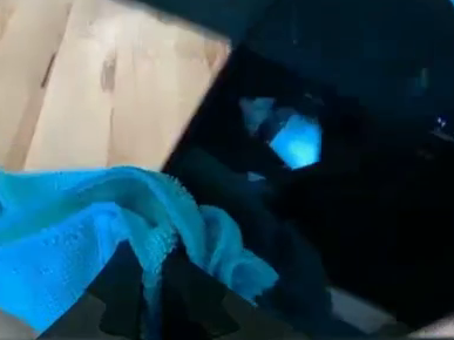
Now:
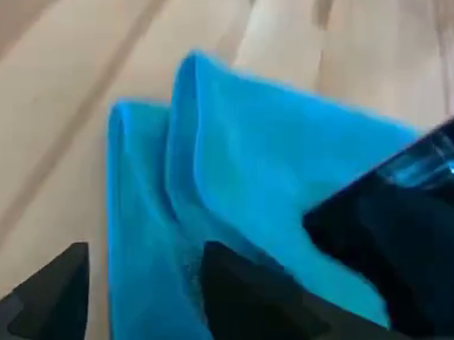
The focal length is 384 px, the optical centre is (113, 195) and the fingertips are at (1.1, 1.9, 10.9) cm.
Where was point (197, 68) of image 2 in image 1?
out of view
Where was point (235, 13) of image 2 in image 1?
[28, 100]
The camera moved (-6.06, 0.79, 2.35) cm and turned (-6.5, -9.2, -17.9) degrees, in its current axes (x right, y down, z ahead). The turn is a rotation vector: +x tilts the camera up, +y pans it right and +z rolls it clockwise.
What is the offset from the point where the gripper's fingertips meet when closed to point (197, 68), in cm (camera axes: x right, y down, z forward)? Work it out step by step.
Same point in image 1: out of view, so can't triangulate
Depth ~ 16.4 cm
Right of the camera = (x - centre x) * depth / focal length = (197 - 113) * 16.4 / 384 = 3.6 cm
Down from the camera = (y - centre y) * depth / focal length = (68 - 195) * 16.4 / 384 = -5.4 cm
From the fingertips = (right, down, depth) - fingertips = (3.6, -5.4, 16.4) - (1.1, 1.9, 10.9) = (2.5, -7.3, 5.5) cm
Would closing now pinch that exact spot? no
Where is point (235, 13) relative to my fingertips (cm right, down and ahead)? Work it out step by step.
Same point in image 1: (28, 100)
Lens distortion: small
With the camera's turn undone = (28, 100) rotated by (6.5, 9.2, 17.9) degrees = (129, 42)
Parallax in x = 129 - 235 = -106 px
Pixels from centre = 129 - 113 = 16 px
Depth = (focal length * move right - pixels from centre * move ahead) / parallax = (384 * (-6.06) - 16 * 2.35) / (-106) = (-2327.04 - 37.6) / (-106) = -2364.64 / (-106) = 22.3 cm
Right of the camera ~ 7.2 cm
Down from the camera ~ -10.8 cm
From the fingertips = (right, down, depth) - fingertips = (7.2, -10.8, 22.3) - (1.1, 1.9, 10.9) = (6.1, -12.7, 11.4) cm
Would closing now pinch that exact spot? no
